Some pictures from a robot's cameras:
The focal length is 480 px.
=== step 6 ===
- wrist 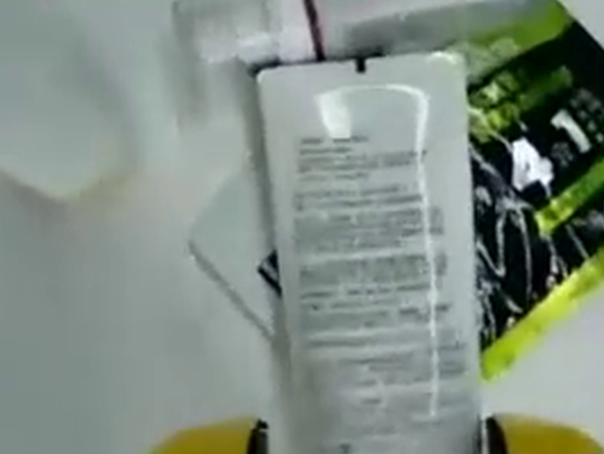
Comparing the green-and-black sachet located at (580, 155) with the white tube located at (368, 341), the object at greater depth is the green-and-black sachet.
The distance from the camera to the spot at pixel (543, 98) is 14.1 centimetres.
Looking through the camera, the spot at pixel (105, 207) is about 15.0 centimetres away.
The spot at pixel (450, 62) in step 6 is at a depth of 12.4 centimetres.
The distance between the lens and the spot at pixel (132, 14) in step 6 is 16.6 centimetres.
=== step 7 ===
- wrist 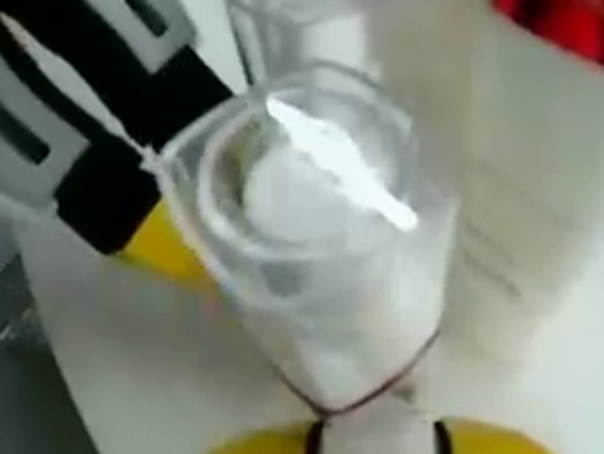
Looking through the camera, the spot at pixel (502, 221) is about 9.5 centimetres away.
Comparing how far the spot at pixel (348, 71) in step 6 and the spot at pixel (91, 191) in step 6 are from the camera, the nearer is the spot at pixel (348, 71) in step 6.
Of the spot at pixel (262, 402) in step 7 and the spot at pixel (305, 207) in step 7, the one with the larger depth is the spot at pixel (262, 402) in step 7.
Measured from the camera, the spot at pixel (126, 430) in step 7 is 15.7 centimetres away.
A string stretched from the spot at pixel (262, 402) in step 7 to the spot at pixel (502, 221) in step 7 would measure 10.3 centimetres.
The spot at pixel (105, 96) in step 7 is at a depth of 13.1 centimetres.
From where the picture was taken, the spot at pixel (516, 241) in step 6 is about 13.2 centimetres away.
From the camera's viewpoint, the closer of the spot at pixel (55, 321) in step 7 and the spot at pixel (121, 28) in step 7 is the spot at pixel (121, 28) in step 7.
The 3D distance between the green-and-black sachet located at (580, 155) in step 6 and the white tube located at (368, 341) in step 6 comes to 9.5 centimetres.
